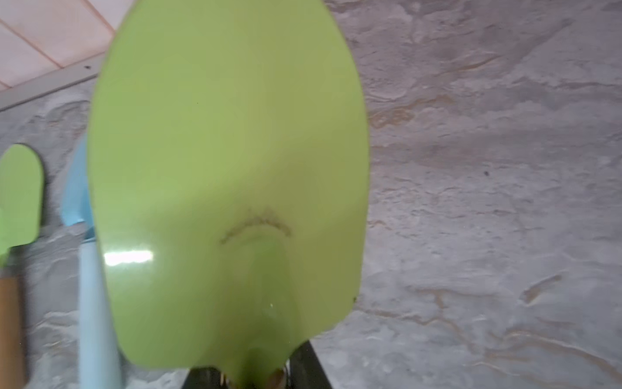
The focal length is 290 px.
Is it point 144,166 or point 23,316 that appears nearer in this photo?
point 144,166

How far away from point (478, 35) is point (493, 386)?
198 millimetres

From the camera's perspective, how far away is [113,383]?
0.574 feet

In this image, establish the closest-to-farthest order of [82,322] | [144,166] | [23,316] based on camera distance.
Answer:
[144,166] < [82,322] < [23,316]

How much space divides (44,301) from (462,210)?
0.309 metres

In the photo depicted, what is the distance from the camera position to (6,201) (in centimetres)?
20.2

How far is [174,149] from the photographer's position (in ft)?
0.187

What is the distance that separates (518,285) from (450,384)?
65mm

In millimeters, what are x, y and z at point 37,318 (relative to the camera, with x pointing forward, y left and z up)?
(200, 216, -92)

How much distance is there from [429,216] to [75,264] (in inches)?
10.25

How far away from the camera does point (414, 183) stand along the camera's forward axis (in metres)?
0.202

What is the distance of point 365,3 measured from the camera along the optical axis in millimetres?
224

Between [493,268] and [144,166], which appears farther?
[493,268]

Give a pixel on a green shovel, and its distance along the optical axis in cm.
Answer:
(229, 128), 6.1 cm

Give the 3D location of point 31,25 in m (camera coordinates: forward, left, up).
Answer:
(0.209, 0.241, 0.137)

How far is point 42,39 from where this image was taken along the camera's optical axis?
0.730ft

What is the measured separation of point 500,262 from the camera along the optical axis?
19.3 cm

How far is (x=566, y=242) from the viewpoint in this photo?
193mm
